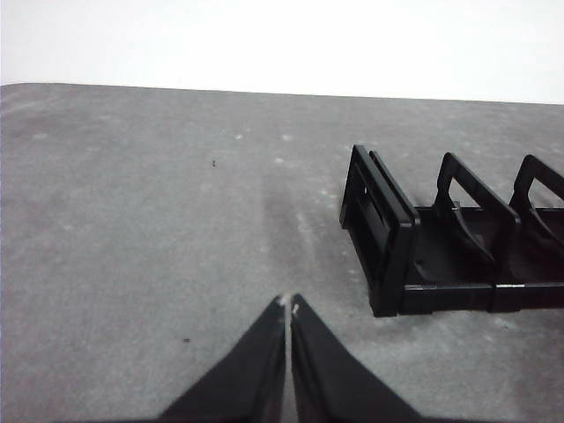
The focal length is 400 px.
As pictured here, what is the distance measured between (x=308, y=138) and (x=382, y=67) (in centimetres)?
25.8

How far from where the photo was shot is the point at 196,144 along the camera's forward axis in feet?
1.67

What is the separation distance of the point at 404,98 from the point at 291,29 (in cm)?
24.3

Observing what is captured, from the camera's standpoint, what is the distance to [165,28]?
2.099 ft

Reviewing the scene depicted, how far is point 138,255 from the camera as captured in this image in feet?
1.05

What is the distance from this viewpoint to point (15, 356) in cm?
23.5

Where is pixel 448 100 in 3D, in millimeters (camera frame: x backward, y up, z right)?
(-744, 206, 295)

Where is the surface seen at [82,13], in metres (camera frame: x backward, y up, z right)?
(-0.619, 0.306, -0.318)

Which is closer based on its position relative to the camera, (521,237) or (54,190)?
(521,237)

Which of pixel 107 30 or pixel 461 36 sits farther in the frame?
pixel 461 36

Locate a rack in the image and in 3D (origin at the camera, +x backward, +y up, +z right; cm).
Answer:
[403,256], at (-25.4, -2.8, 7.2)

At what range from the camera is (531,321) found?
11.38 inches

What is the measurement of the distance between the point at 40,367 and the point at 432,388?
0.747ft

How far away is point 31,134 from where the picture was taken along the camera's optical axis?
19.61 inches

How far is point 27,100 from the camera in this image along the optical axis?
595 mm

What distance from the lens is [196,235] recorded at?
0.35 m

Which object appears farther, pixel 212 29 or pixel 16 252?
pixel 212 29

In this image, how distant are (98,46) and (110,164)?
313 mm
